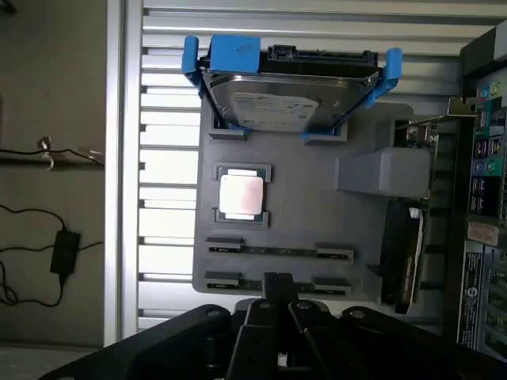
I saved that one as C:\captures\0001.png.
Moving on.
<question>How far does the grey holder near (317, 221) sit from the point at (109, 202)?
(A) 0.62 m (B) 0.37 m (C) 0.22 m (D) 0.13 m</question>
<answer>C</answer>
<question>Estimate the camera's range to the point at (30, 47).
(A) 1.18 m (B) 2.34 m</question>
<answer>A</answer>
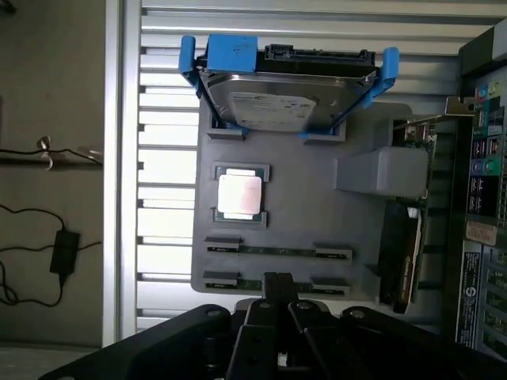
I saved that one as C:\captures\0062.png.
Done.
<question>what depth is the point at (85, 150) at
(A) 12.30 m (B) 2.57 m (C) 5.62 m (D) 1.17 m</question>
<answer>D</answer>
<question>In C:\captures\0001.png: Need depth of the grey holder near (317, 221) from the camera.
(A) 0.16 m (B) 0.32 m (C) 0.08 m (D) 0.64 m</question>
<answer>B</answer>
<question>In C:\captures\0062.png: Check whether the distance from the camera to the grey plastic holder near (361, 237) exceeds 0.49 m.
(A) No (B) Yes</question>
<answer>A</answer>
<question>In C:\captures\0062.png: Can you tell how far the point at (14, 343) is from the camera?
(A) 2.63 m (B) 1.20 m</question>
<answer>B</answer>
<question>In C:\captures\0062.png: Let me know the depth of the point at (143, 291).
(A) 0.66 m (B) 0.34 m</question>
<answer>B</answer>
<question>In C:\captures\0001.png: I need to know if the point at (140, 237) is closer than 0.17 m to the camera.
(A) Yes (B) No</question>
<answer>B</answer>
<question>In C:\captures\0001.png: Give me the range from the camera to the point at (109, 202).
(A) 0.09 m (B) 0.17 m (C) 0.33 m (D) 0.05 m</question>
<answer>C</answer>
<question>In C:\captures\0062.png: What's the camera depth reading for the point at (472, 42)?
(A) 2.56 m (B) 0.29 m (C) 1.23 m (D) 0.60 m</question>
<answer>B</answer>
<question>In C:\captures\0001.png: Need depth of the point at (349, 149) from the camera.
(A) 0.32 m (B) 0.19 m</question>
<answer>A</answer>
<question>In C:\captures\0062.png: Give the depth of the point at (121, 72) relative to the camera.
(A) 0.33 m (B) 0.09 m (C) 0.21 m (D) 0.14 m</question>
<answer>A</answer>
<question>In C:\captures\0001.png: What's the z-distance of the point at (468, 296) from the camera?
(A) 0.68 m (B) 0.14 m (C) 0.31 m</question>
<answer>C</answer>
